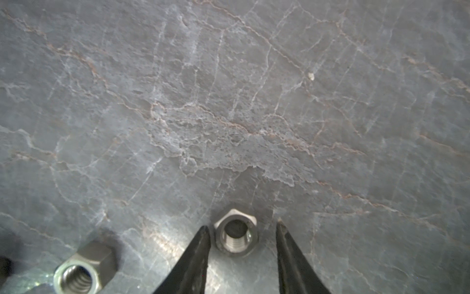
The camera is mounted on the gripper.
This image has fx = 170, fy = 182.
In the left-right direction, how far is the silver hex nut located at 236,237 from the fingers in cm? 0.6 to the left
